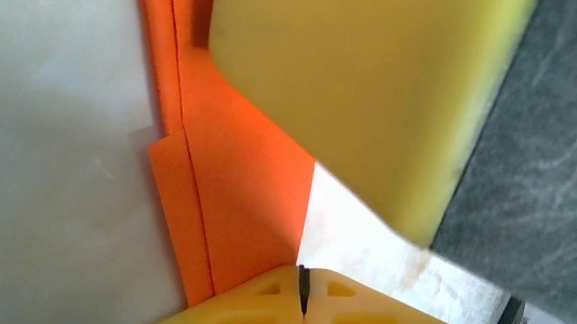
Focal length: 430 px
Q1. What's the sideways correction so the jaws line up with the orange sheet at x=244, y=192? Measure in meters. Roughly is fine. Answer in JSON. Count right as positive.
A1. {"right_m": -0.01}

